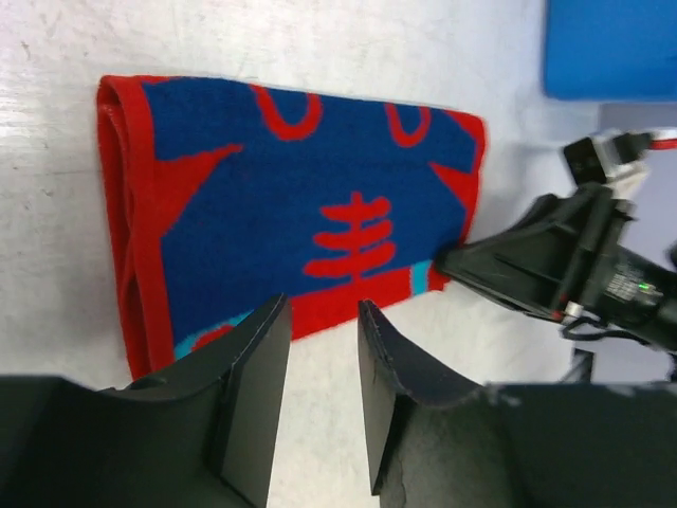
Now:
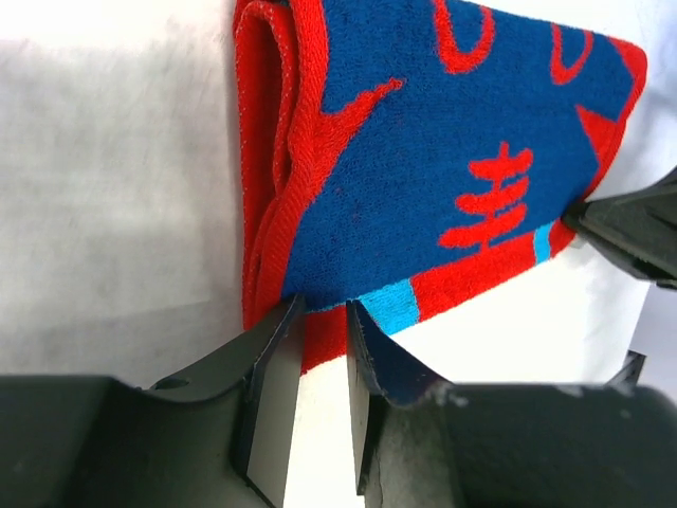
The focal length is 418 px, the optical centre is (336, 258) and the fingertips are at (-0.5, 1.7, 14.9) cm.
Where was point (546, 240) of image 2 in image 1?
[424, 275]
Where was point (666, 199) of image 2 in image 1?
[509, 246]
